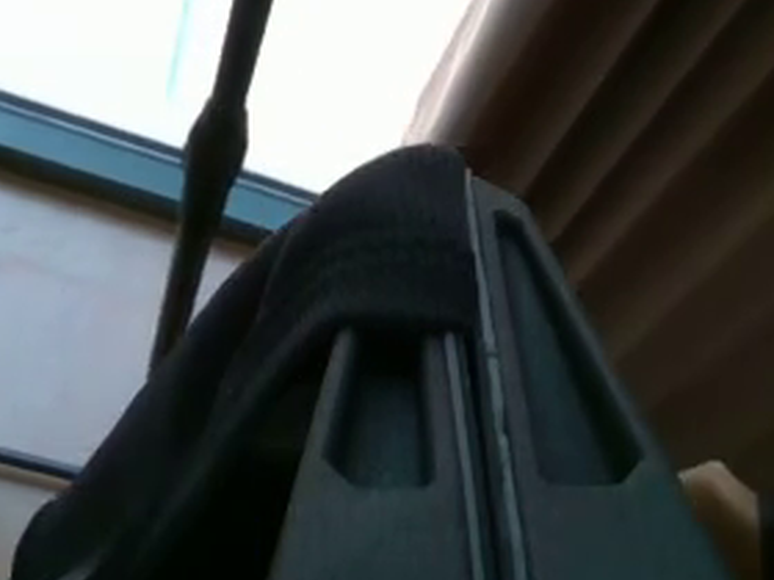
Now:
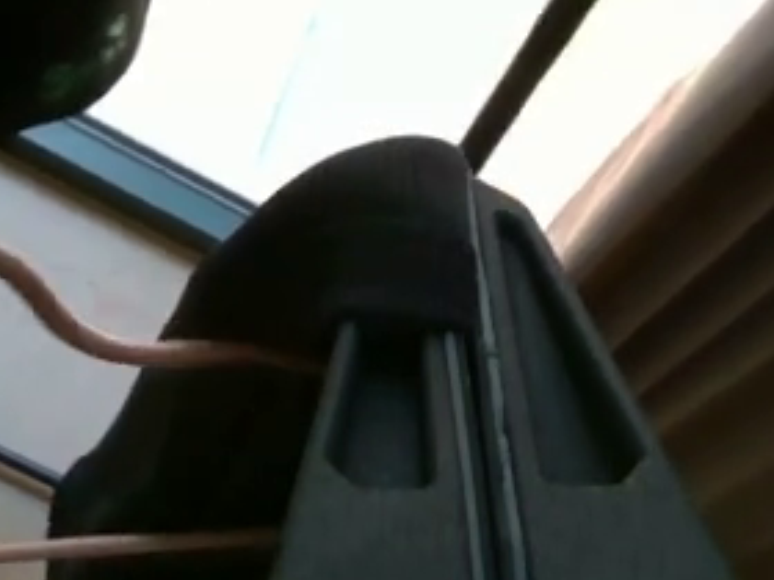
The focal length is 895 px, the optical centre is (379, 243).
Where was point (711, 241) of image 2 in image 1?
[575, 89]
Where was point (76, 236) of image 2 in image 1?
out of view
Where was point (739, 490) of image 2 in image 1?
[655, 334]
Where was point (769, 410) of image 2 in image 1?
[667, 250]
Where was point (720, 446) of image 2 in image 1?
[627, 294]
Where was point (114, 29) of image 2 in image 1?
out of view
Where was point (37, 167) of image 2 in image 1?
out of view
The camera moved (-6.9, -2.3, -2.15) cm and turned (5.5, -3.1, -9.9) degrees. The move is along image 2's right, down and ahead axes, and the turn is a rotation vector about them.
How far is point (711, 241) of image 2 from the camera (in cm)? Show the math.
Same point in image 1: (575, 89)
Lens distortion: small
Corrected for the turn = (575, 89) rotated by (-5.5, 3.1, 9.9) degrees = (640, 214)
Parallax in x = 640 − 711 = -71 px
Pixels from centre = 640 − 379 = 261 px
Depth = (focal length × move right − pixels from centre × move ahead) / parallax = (895 × (-6.9) − 261 × (-2.15)) / (-71) = (-6175.5 − (-561.15)) / (-71) = -5614.35 / (-71) = 79.1 cm
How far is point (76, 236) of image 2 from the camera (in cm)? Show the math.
Same point in image 1: out of view, so can't triangulate
Depth by eye ≈ 130.2 cm
